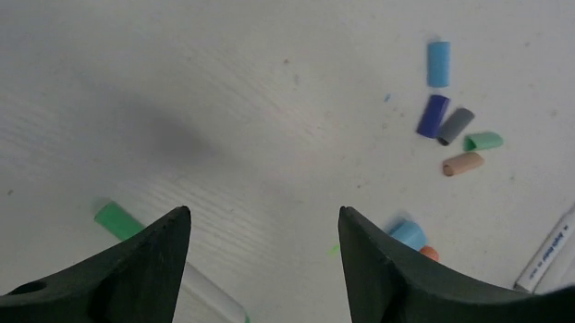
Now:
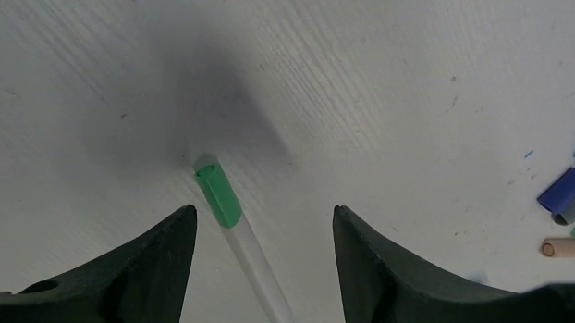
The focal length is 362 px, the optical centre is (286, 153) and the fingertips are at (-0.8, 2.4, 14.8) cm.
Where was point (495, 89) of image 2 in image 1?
[327, 57]
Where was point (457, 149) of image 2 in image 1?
[321, 116]
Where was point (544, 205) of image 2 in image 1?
[424, 135]
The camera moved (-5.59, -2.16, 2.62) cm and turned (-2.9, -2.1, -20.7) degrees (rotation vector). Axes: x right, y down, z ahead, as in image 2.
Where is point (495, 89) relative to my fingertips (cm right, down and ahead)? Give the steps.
Same point in image 1: (327, 57)
Lens distortion: small
Without the rotation = (327, 57) rotated by (2.9, 2.1, 20.7) degrees = (376, 60)
Disparity in x = 376 − 495 = -119 px
Pixels from centre = 376 − 286 = 90 px
Depth = (focal length × move right − pixels from centre × move ahead) / disparity = (362 × (-5.59) − 90 × 2.62) / (-119) = (-2023.58 − 235.8) / (-119) = -2259.38 / (-119) = 19.0 cm
Right of the camera = (x − centre x) × depth / focal length = (495 − 286) × 19.0 / 362 = 11.0 cm
Down from the camera = (y − centre y) × depth / focal length = (89 − 153) × 19.0 / 362 = -3.4 cm
Offset = (right, down, depth) − fingertips = (11.0, -3.4, 19.0) − (-0.8, 2.4, 14.8) = (11.8, -5.8, 4.2) cm
Between the fingers? no
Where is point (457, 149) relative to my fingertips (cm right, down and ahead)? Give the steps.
Same point in image 1: (321, 116)
Lens distortion: small
Without the rotation = (321, 116) rotated by (2.9, 2.1, 20.7) degrees = (349, 115)
Disparity in x = 349 − 457 = -108 px
Pixels from centre = 349 − 286 = 63 px
Depth = (focal length × move right − pixels from centre × move ahead) / disparity = (362 × (-5.59) − 63 × 2.62) / (-108) = (-2023.58 − 165.06) / (-108) = -2188.64 / (-108) = 20.3 cm
Right of the camera = (x − centre x) × depth / focal length = (457 − 286) × 20.3 / 362 = 9.6 cm
Down from the camera = (y − centre y) × depth / focal length = (149 − 153) × 20.3 / 362 = -0.2 cm
Offset = (right, down, depth) − fingertips = (9.6, -0.2, 20.3) − (-0.8, 2.4, 14.8) = (10.4, -2.6, 5.5) cm
Between the fingers? no
